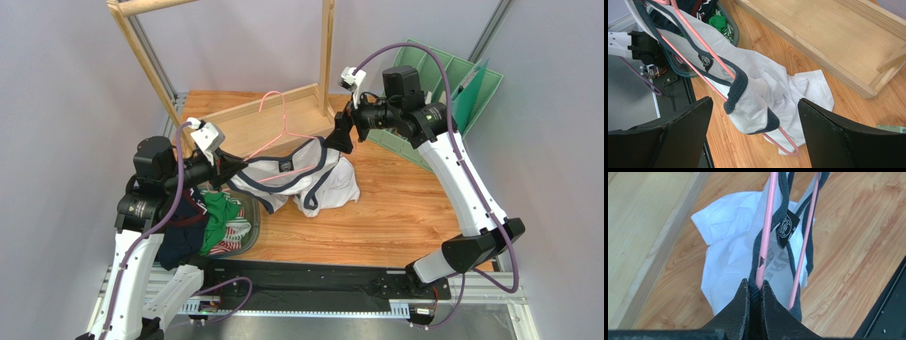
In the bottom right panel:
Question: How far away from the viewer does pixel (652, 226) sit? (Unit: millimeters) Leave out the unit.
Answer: 554

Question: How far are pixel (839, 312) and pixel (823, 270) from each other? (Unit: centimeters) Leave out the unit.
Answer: 9.3

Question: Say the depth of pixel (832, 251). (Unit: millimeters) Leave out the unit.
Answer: 553

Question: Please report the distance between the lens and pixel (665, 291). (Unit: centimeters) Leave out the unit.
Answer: 49.3

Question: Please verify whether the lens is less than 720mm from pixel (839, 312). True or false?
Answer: true

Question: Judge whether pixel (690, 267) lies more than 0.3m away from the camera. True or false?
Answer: true

